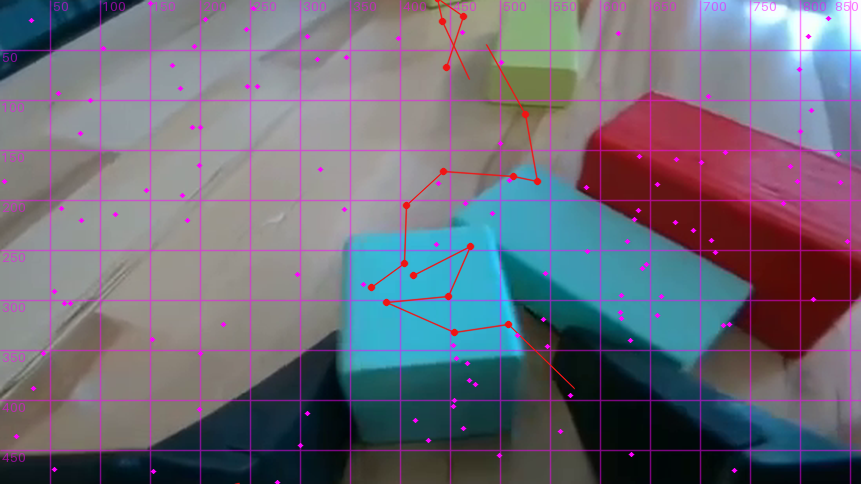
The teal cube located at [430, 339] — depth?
7.8 cm
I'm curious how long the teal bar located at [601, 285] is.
5.2 cm
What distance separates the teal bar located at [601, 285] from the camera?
9.6 cm
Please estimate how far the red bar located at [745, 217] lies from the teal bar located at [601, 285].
2.8 cm
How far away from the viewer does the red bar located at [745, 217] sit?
9.1 cm
